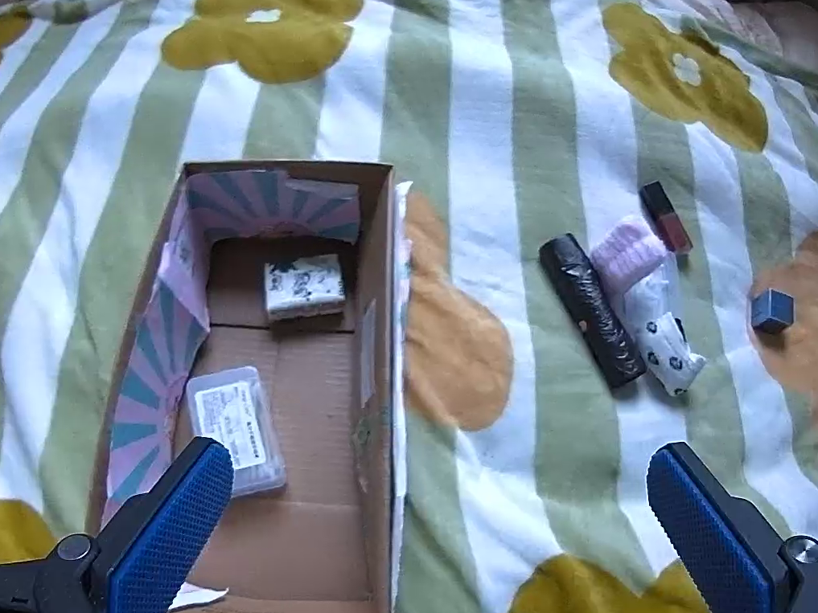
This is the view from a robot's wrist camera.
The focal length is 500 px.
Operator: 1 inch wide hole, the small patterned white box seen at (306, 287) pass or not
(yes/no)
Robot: no
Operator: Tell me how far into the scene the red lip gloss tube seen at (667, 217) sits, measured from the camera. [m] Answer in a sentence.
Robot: The red lip gloss tube seen at (667, 217) appears at a camera distance of 0.477 metres.
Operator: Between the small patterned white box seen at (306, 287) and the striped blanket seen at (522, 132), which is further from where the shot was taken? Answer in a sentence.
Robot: In this photo, of the striped blanket seen at (522, 132) and the small patterned white box seen at (306, 287), the more distant one is the striped blanket.
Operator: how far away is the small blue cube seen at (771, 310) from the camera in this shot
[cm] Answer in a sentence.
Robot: The depth of the small blue cube seen at (771, 310) is 44.3 centimetres.
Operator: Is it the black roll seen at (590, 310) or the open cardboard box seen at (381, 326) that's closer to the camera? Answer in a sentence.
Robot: In the comparison between the black roll seen at (590, 310) and the open cardboard box seen at (381, 326), the closer to the camera is the open cardboard box.
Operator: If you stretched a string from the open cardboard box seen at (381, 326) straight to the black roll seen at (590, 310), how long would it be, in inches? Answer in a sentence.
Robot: The distance of the open cardboard box seen at (381, 326) from the black roll seen at (590, 310) is about 8.3 inches.
